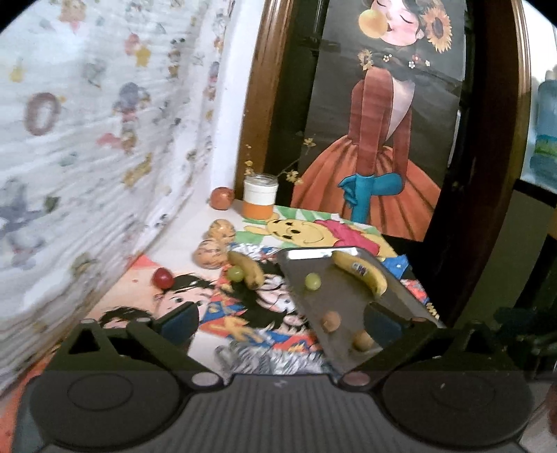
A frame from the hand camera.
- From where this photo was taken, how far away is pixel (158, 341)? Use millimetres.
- 79 mm or so.
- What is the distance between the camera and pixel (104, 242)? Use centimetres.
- 24 cm, roughly.
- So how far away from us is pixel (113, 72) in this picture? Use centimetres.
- Roughly 17 cm.
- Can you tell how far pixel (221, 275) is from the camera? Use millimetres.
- Around 402 mm.
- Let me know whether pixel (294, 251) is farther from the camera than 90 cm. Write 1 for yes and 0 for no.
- 0
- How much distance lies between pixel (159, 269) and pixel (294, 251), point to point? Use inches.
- 10 in
